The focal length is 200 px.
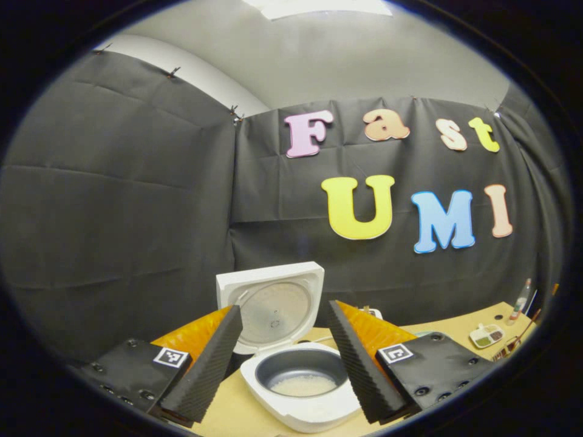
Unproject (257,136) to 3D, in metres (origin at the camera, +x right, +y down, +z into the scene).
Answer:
(-0.213, -0.614, 1.152)

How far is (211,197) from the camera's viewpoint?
3.220 ft

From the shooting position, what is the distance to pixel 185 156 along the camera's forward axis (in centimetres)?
81.8

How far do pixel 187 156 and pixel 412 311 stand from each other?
140.3 centimetres

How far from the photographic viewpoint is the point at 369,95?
93.1 cm

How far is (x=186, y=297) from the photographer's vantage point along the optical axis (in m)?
0.74

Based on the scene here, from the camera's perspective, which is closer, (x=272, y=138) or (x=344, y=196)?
(x=344, y=196)

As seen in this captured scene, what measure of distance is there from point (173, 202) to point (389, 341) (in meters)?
0.90

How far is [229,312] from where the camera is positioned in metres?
0.13

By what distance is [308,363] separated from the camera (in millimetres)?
399

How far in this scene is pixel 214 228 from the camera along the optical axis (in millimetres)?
979

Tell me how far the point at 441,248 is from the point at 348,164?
649mm

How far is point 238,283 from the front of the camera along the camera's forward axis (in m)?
0.32

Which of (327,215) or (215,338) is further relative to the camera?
(327,215)

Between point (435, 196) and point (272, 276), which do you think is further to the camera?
point (435, 196)

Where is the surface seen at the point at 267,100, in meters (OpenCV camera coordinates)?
(-0.332, -2.050, 2.429)

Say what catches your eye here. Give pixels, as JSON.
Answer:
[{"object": "white rice cooker", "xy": [303, 388]}]

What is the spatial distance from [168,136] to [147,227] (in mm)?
493
